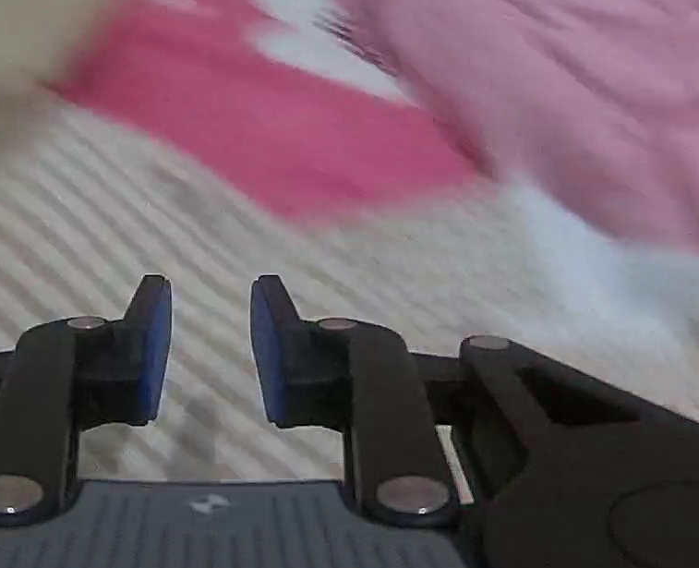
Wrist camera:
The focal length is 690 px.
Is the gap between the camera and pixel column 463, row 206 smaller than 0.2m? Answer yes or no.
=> No.
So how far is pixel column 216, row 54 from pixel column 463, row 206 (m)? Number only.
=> 0.19
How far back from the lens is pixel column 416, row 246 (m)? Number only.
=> 0.29
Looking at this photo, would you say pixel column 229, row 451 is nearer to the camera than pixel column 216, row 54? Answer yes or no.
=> Yes.
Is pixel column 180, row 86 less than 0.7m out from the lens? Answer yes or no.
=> Yes.
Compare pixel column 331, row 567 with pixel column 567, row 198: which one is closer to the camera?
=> pixel column 331, row 567
